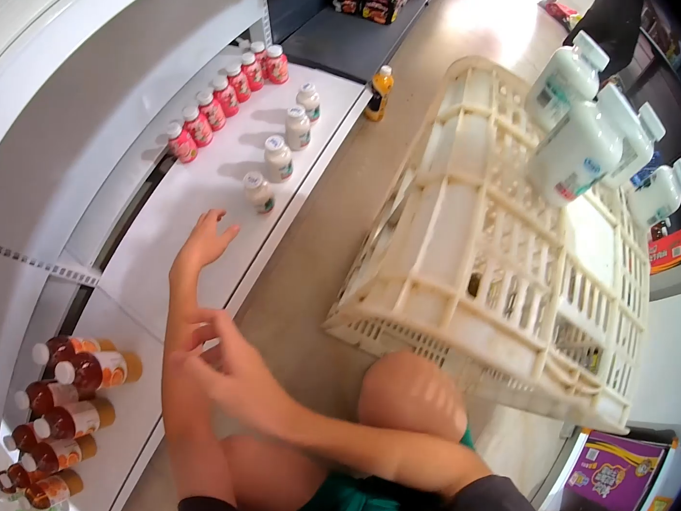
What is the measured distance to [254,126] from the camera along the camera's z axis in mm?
718

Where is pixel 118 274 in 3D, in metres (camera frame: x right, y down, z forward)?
(-0.539, 0.045, 0.582)

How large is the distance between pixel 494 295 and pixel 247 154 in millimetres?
661

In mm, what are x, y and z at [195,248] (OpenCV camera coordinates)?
(-219, -12, 416)

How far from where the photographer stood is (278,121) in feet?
2.341

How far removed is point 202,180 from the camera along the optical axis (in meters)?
0.672

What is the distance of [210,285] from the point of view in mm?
609

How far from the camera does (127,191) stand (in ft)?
2.134

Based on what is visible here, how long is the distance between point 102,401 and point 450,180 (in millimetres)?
783

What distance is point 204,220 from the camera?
0.475m

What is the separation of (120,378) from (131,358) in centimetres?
7.2

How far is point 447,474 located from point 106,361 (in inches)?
23.34

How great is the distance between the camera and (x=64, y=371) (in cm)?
30.7

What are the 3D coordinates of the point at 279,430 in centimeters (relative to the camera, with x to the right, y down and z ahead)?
(-4.5, 14.4, 21.1)

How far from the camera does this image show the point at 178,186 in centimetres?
66.7

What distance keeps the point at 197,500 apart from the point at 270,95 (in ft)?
3.088

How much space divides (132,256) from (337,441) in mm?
657

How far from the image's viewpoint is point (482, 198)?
20.6 centimetres
